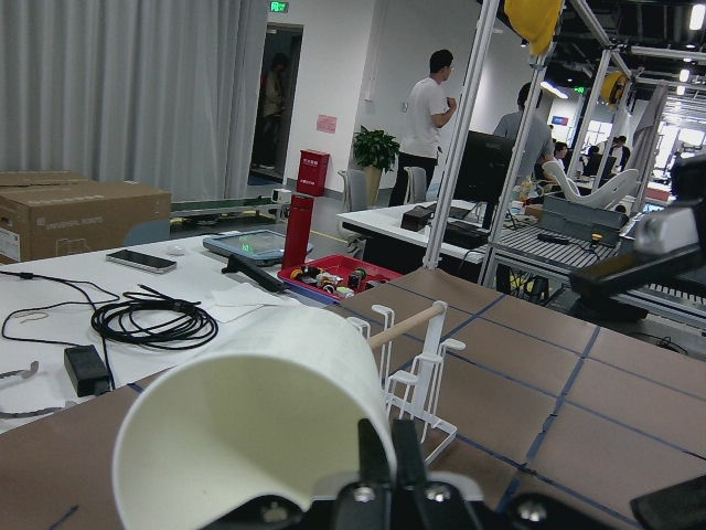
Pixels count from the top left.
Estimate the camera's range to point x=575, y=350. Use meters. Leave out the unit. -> 1.076
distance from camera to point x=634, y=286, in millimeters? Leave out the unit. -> 196
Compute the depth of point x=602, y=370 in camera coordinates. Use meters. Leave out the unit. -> 1.003
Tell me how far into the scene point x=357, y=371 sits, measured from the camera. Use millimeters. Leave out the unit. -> 158
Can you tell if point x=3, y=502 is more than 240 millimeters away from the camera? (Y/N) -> Y
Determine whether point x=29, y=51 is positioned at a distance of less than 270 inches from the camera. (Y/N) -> Y
